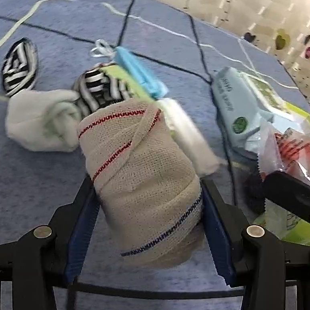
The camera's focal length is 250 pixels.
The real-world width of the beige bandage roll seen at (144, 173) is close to 4.4 cm.
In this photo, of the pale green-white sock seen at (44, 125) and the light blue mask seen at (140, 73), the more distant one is the light blue mask.
